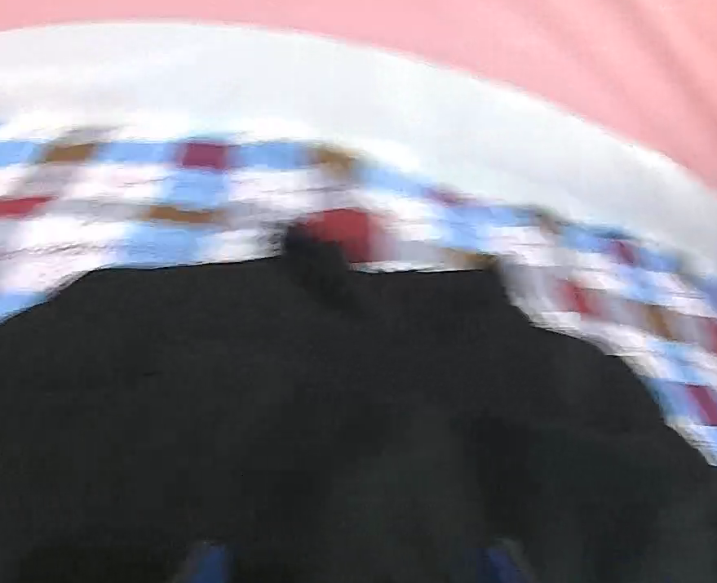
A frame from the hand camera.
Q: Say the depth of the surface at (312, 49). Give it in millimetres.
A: 543
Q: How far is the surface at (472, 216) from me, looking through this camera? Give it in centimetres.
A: 60.4
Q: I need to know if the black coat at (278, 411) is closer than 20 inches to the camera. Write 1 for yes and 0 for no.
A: 1
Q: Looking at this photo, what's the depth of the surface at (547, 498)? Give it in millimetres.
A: 215
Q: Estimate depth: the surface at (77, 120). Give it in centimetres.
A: 53.3
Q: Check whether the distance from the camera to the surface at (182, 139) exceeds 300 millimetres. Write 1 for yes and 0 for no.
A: 1
